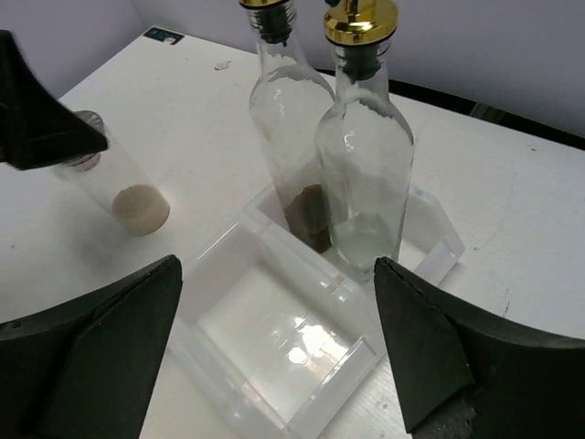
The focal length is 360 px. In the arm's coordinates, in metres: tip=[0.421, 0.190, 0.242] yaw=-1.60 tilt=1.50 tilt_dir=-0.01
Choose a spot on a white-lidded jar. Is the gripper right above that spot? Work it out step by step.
White-lidded jar: pixel (108, 176)
Where the gripper would land: (325, 370)
Gap right in the image ~ -0.222 m
Gap up in the image ~ 0.193 m
Image right, in the arm's axes = (cos(yaw), sin(yaw)) = (cos(-1.60), sin(-1.60)) = (-0.029, -1.000)
Image up, in the arm's axes = (-sin(yaw), cos(yaw)) = (1.000, -0.029)
Move = gap right * image right + gap up * image up = -0.222 * (-0.029, -1.000) + 0.193 * (1.000, -0.029) = (0.199, 0.216) m
Target = tip + move = (0.421, 0.190) + (0.199, 0.216) = (0.620, 0.406) m
Length of the move = sqrt(0.199**2 + 0.216**2) = 0.294 m
Lined up (within 0.02 m)? 0.294 >= 0.02, so no
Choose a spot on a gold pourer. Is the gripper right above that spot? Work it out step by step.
Gold pourer: pixel (356, 22)
Where the gripper would land: (325, 370)
Gap right in the image ~ 0.044 m
Gap up in the image ~ 0.100 m
Image right, in the arm's axes = (cos(yaw), sin(yaw)) = (cos(-1.60), sin(-1.60)) = (-0.029, -1.000)
Image up, in the arm's axes = (-sin(yaw), cos(yaw)) = (1.000, -0.029)
Move = gap right * image right + gap up * image up = 0.044 * (-0.029, -1.000) + 0.100 * (1.000, -0.029) = (0.099, -0.047) m
Target = tip + move = (0.421, 0.190) + (0.099, -0.047) = (0.520, 0.143) m
Length of the move = sqrt(0.099**2 + (-0.047)**2) = 0.110 m
Lined up (within 0.02 m)? 0.110 >= 0.02, so no
